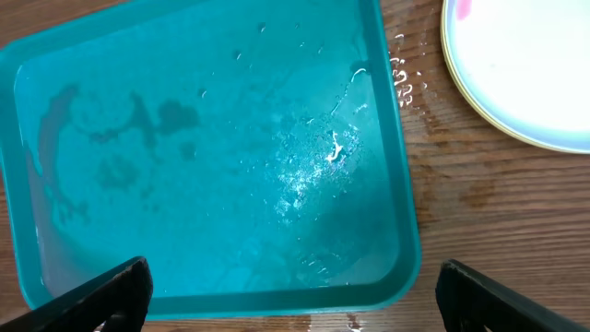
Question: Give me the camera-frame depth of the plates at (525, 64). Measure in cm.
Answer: 21.8 cm

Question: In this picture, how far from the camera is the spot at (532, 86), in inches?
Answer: 8.5 in

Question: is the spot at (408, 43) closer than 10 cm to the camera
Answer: No

